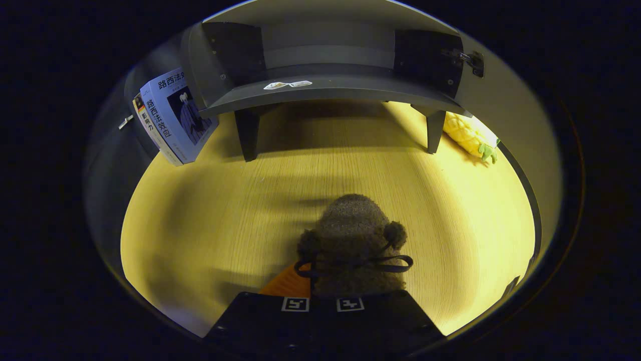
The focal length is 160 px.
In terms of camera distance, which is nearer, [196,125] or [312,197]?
[312,197]

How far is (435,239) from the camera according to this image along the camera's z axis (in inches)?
6.65

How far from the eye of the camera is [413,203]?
0.202 meters

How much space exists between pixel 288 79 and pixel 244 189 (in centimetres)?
18.9

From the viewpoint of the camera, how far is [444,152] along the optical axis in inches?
10.31

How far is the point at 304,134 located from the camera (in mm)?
282

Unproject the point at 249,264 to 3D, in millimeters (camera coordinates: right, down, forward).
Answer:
(-88, 105, 158)

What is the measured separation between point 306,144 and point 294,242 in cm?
18.1

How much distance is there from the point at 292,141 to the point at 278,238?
7.36 inches

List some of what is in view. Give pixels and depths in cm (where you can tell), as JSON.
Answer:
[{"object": "fuzzy brown slipper", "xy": [350, 240]}, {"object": "orange sole", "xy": [288, 283], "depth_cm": 9.4}, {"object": "wooden tabletop", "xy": [200, 215], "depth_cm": 18.9}, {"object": "yellow pineapple plush toy", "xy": [470, 135]}]

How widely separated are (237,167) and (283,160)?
0.081 metres

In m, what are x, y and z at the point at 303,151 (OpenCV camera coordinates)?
(-0.035, -0.066, 0.258)

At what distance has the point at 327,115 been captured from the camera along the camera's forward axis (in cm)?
32.2

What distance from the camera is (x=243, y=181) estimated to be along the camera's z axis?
8.84 inches

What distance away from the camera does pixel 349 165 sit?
0.240 meters

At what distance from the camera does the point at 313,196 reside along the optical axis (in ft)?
0.692

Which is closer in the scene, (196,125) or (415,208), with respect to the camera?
(415,208)

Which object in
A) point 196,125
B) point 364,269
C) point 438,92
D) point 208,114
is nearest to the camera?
point 364,269
